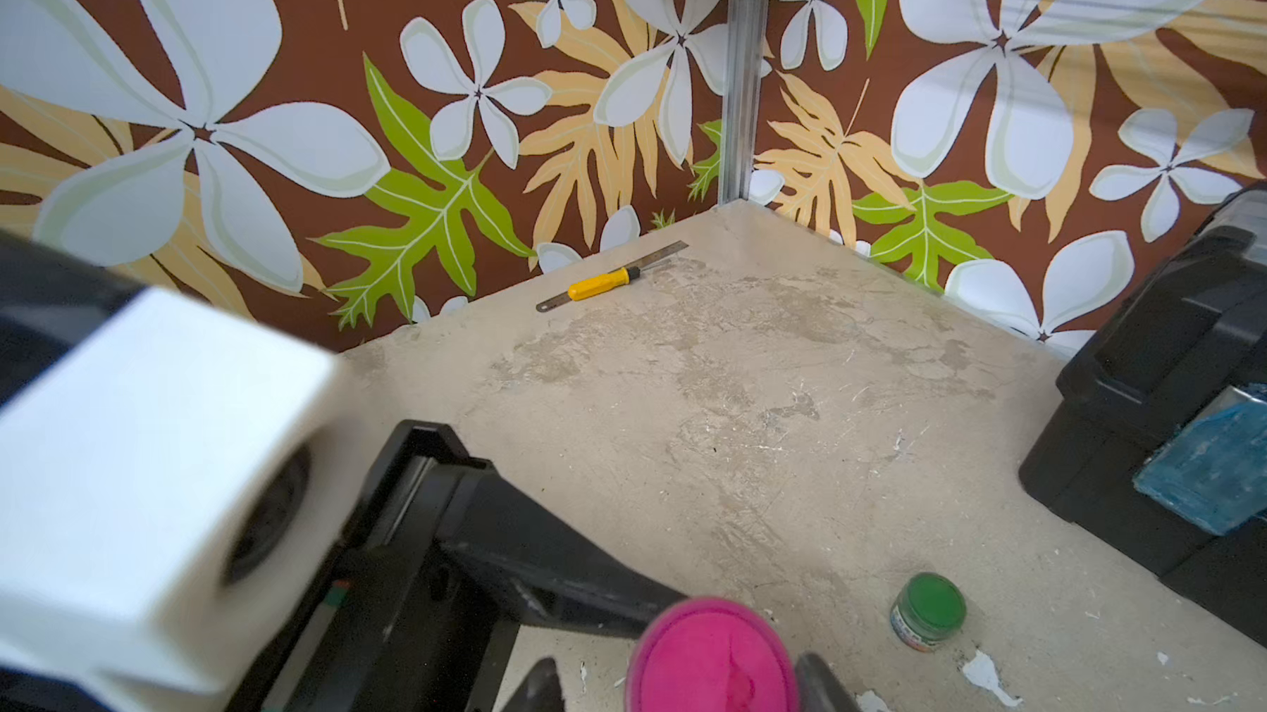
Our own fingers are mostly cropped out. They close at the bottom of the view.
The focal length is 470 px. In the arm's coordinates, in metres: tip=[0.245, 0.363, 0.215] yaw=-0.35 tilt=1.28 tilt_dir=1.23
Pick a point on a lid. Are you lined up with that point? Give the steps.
Lid: pixel (713, 703)
Going straight down, the gripper lands at: (676, 683)
Offset right in the image: about 0.007 m
Offset up in the image: about -0.005 m
Image right, in the arm's axes = (cos(yaw), sin(yaw)) = (cos(-0.35), sin(-0.35)) = (0.939, -0.343)
Image up, in the arm's axes = (-sin(yaw), cos(yaw)) = (0.343, 0.939)
Move = offset right * image right + offset up * image up = 0.007 * (0.939, -0.343) + (-0.005) * (0.343, 0.939) = (0.005, -0.007) m
Target = tip + move = (0.245, 0.363) + (0.005, -0.007) = (0.250, 0.356) m
Distance to move = sqrt(0.005^2 + (-0.007)^2) = 0.009 m
Lined up (within 0.02 m)? 0.009 < 0.02, so yes
